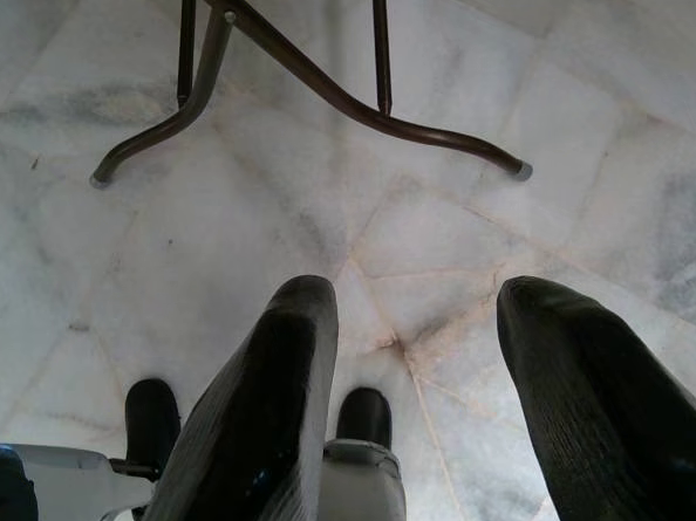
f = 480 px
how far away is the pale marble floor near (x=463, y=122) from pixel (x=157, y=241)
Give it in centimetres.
49.8
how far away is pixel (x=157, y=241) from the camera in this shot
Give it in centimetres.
71.7
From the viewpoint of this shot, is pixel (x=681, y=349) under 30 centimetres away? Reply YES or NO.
NO
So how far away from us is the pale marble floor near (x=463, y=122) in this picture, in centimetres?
71.4
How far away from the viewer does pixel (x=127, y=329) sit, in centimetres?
69.3
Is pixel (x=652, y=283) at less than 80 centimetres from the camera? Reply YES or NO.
YES
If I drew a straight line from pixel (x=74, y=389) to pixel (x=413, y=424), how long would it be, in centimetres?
48.8
